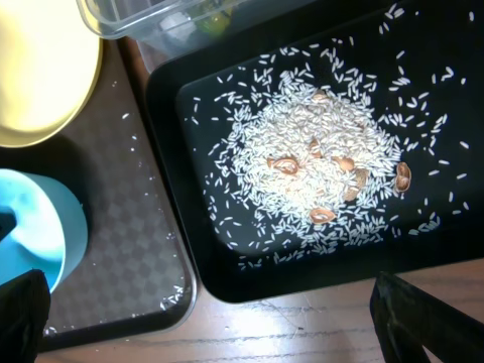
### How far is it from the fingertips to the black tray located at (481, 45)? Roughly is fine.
10 inches

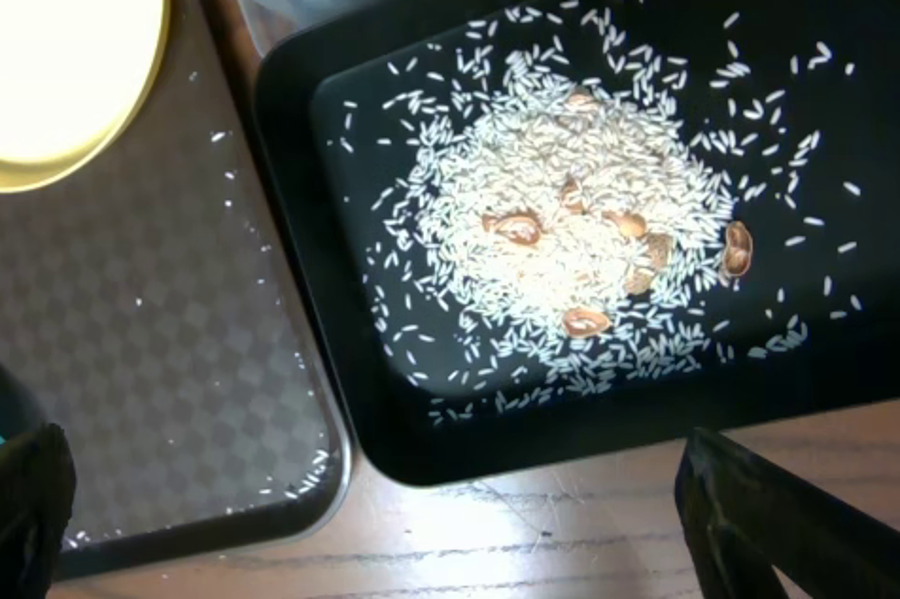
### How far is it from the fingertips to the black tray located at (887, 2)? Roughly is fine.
10 inches

